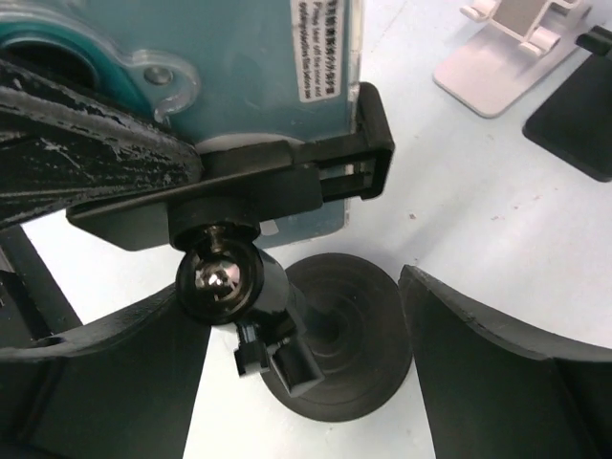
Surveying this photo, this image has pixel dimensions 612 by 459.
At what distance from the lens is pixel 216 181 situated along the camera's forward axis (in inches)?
3.92

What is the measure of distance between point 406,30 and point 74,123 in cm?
33.4

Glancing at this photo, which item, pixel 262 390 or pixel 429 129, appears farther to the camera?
pixel 429 129

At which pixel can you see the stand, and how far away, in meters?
(337, 349), 0.250 meters

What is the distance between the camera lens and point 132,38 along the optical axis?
7.0 centimetres

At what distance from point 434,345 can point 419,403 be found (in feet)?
0.50

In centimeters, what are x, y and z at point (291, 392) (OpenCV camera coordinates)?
(-0.6, 5.1, 11.8)

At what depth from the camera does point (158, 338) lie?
0.308 feet

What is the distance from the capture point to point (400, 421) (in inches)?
9.28

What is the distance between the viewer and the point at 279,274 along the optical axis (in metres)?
0.12

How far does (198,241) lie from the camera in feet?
0.35

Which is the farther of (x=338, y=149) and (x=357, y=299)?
(x=357, y=299)

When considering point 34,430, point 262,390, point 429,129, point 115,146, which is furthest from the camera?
point 429,129

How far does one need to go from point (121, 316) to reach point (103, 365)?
26 mm

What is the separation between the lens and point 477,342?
8.1 cm

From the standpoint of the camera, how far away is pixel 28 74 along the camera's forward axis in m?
0.06

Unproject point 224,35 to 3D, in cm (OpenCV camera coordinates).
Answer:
(-1.7, -3.8, 7.3)

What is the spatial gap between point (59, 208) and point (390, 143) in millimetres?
86
